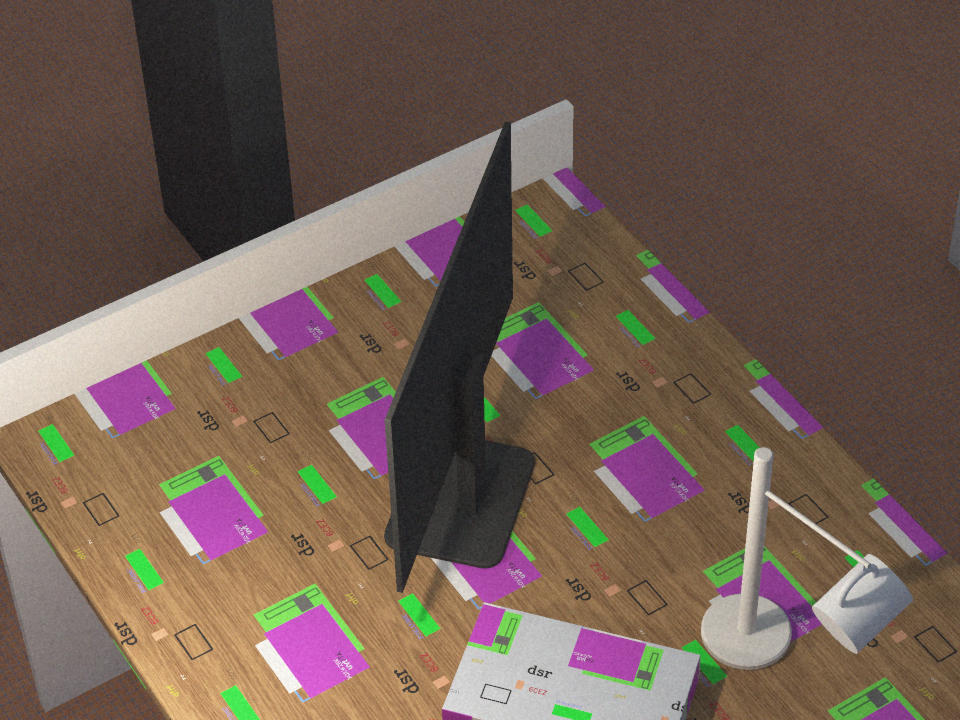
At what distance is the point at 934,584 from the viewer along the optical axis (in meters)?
3.37

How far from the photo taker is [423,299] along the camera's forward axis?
3.75m

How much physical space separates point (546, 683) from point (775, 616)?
33.9 centimetres

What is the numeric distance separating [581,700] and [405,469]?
38.9 centimetres

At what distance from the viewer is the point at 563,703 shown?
318.4 centimetres

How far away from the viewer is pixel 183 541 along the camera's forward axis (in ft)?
11.30

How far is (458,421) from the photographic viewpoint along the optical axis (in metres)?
3.32

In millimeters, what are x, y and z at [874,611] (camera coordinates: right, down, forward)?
(480, 306, 3013)

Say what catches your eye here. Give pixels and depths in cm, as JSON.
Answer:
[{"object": "monitor", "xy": [454, 402], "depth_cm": 328.9}]

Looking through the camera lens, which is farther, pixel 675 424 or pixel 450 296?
pixel 675 424

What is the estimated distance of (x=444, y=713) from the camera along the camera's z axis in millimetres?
3187

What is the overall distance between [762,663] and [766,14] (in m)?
2.31

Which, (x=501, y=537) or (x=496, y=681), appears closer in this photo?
(x=496, y=681)

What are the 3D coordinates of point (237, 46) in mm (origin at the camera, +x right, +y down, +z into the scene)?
(-411, -531, 4192)

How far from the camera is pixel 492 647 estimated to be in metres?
3.25

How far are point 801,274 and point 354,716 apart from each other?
1802 mm

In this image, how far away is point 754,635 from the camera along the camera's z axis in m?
3.30

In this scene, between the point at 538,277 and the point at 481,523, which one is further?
the point at 538,277
